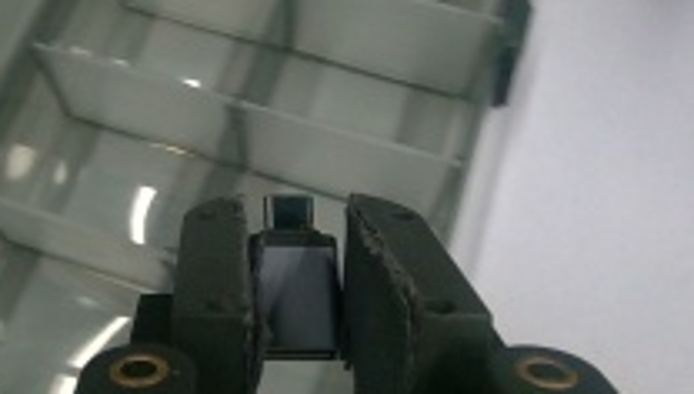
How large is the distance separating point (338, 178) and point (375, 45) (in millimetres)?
49

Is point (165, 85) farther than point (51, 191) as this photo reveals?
No

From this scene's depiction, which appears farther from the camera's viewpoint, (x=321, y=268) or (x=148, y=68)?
(x=148, y=68)

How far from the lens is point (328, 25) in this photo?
238mm

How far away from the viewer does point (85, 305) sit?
0.701ft

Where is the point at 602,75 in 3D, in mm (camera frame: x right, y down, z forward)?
(86, -42, 266)

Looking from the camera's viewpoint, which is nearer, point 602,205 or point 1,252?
point 1,252

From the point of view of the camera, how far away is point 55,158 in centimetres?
23.2

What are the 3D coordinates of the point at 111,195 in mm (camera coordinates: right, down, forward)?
(-77, -1, 230)

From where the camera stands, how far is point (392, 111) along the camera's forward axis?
0.825 feet

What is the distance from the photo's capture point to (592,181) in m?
0.25

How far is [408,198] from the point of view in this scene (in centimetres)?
22.2

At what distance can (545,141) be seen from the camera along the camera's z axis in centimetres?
25.3

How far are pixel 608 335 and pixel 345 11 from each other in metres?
0.13

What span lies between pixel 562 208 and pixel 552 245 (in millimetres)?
13

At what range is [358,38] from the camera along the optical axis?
0.24 meters

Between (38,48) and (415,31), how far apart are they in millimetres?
114
